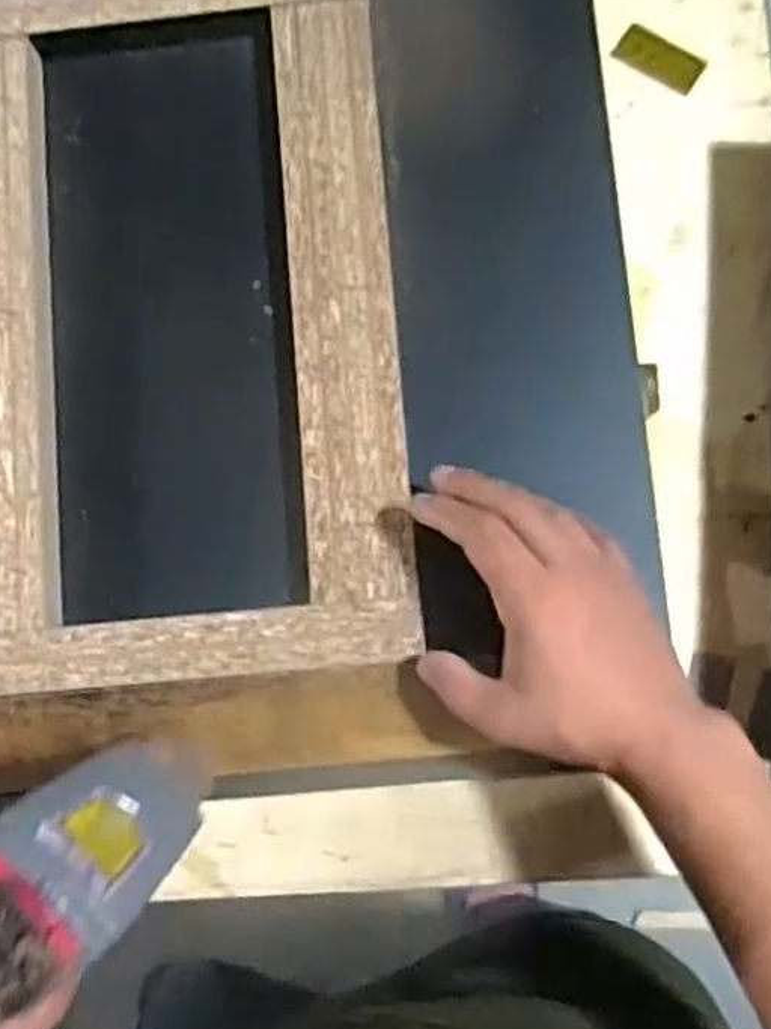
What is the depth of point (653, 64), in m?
0.532
